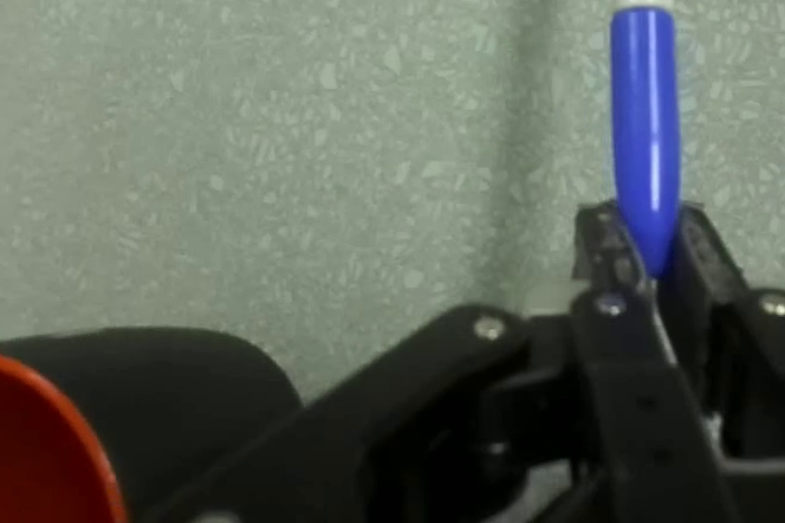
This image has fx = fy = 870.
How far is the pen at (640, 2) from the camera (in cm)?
16.0
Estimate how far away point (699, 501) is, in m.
0.08
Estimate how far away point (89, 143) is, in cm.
29.5
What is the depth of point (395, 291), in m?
0.25
